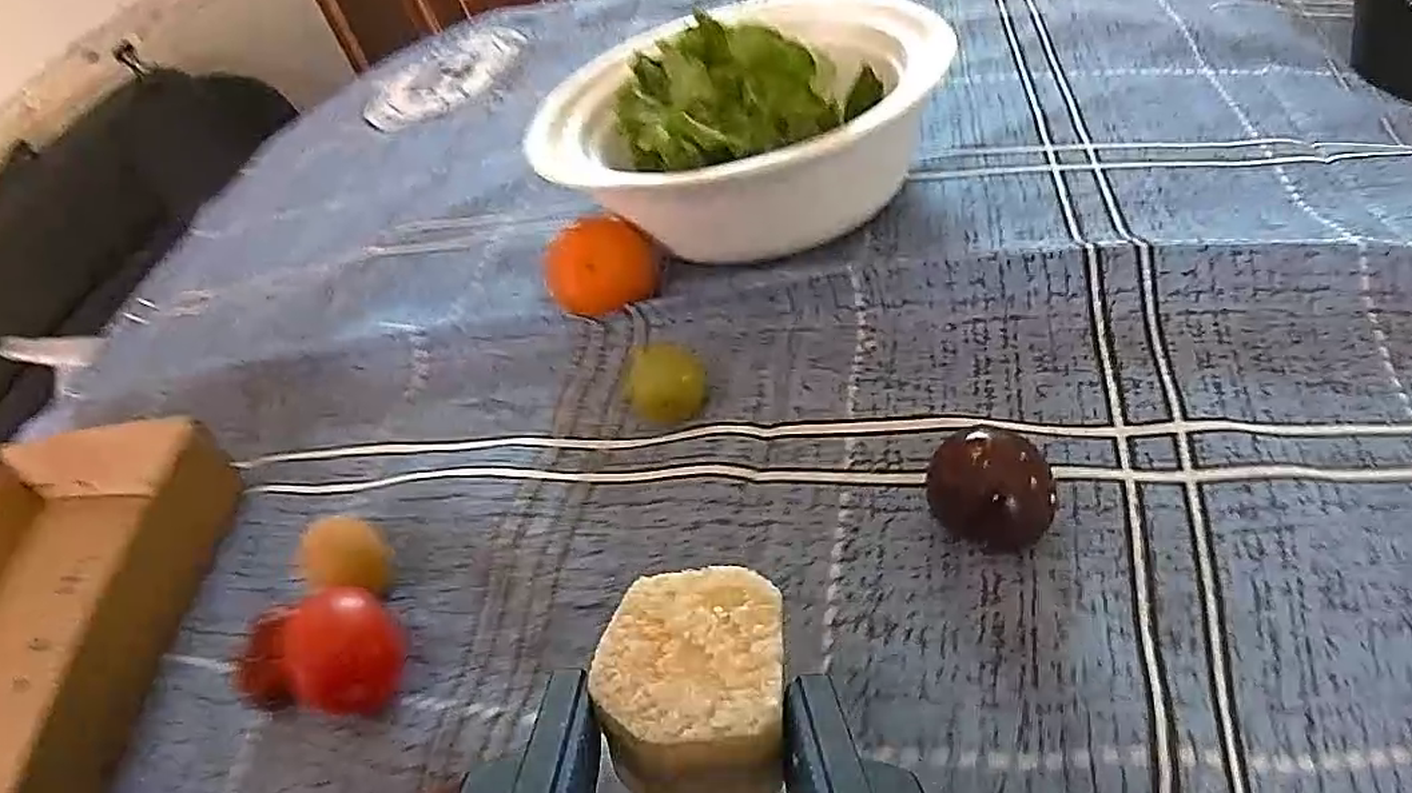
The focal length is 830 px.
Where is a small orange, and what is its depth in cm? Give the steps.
Location: (599, 266)
Endpoints: (546, 286), (651, 242)
Span in the image = sqrt((651 - 546)^2 + (286 - 242)^2) = 114 px
True span ≈ 3.7 cm
Distance = focal length * true span / span in the image = 830 * 3.7 / 114 = 26.9 cm
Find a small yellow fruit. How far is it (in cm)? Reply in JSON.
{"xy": [339, 550], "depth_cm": 21.2}
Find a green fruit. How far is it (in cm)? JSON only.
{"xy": [665, 381], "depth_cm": 22.3}
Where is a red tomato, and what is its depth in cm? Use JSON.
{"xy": [339, 634], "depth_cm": 18.5}
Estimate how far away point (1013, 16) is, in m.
0.343
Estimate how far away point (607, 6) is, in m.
0.508
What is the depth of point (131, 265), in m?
1.007
